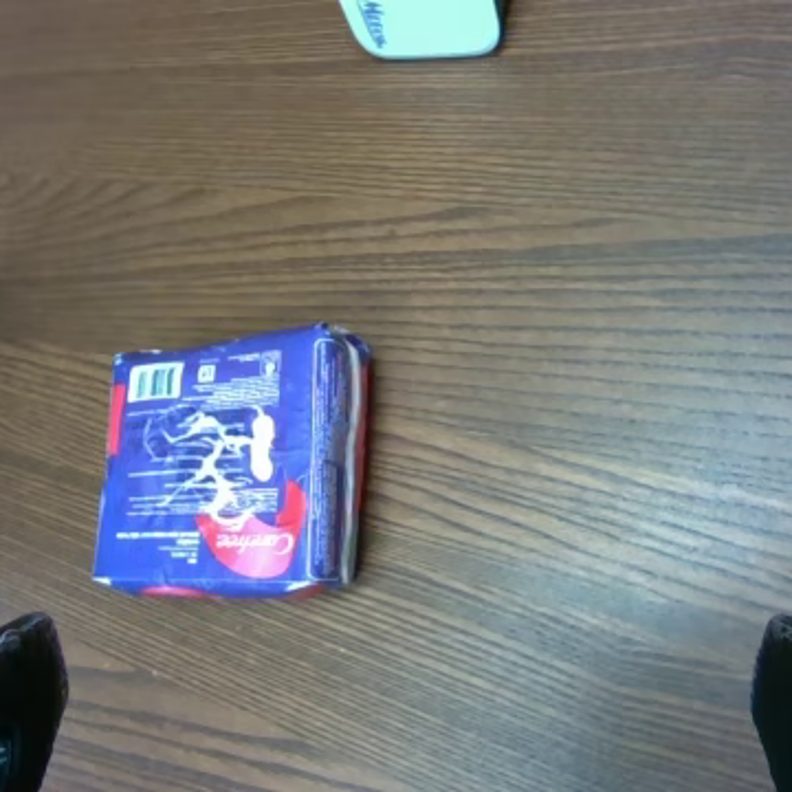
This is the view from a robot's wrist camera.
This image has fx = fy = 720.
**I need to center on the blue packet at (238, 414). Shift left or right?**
Left.

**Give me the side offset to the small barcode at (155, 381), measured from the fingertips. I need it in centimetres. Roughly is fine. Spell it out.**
Left: thirteen centimetres.

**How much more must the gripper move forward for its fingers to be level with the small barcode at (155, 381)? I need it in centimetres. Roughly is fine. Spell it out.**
Twenty-five centimetres.

